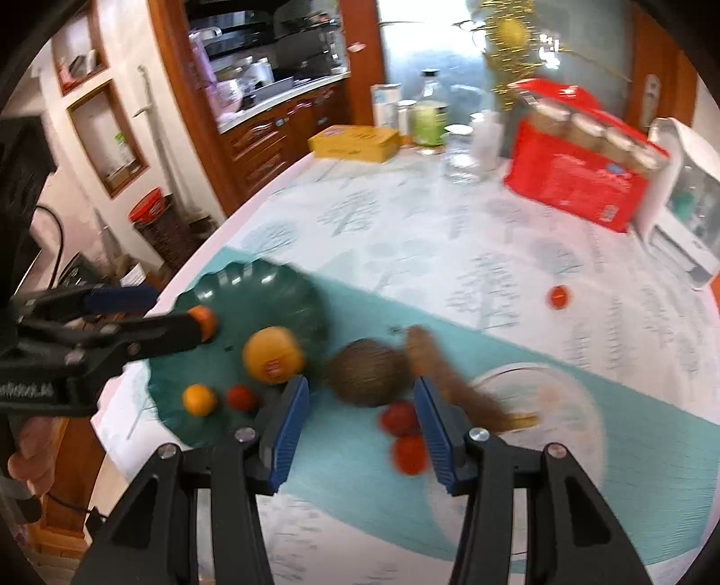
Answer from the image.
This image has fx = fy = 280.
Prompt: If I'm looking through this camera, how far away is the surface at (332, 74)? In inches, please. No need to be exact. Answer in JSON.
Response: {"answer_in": 60}

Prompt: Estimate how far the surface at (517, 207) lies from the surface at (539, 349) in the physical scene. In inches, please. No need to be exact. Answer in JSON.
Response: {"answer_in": 11}

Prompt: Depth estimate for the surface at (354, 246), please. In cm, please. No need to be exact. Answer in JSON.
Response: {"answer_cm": 37}

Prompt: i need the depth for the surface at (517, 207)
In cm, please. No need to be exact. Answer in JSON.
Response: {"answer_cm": 40}

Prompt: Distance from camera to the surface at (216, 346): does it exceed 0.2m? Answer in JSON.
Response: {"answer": true}

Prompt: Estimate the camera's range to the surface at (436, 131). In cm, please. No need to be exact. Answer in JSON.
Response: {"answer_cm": 48}

